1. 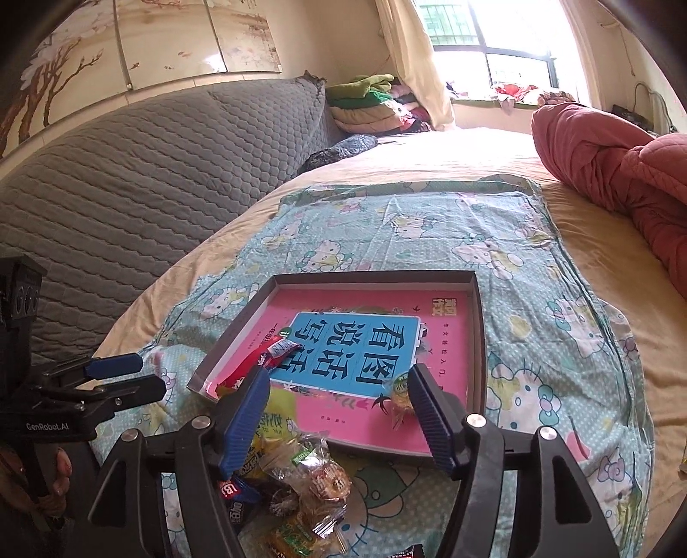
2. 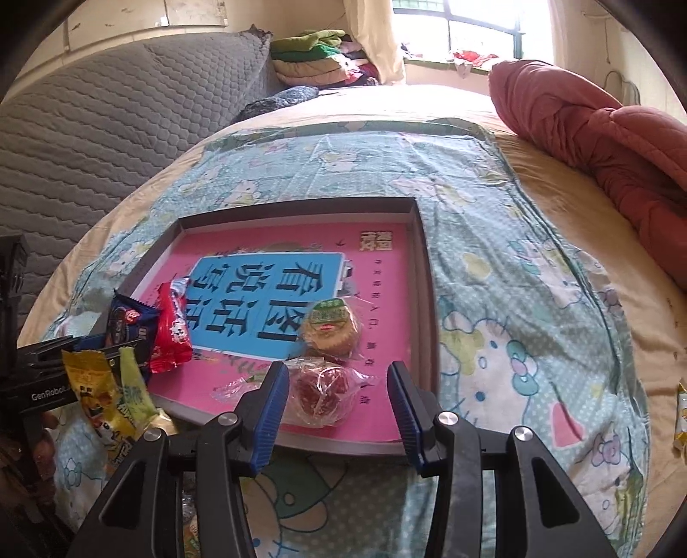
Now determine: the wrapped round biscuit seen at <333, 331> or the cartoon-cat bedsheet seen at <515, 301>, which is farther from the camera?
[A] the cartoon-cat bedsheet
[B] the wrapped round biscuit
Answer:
[A]
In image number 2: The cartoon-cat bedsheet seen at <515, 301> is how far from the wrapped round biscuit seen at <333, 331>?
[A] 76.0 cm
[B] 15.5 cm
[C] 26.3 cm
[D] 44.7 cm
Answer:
[B]
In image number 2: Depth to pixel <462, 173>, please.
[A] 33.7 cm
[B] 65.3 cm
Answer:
[A]
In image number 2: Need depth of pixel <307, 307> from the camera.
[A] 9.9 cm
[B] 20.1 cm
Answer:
[B]
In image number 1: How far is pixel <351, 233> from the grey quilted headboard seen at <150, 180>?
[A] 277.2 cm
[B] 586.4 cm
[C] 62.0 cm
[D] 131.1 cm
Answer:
[C]
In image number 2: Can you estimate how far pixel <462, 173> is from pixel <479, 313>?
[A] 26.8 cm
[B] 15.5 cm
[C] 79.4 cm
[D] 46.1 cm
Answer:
[A]
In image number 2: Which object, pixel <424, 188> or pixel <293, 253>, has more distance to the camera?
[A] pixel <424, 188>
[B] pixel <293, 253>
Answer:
[A]
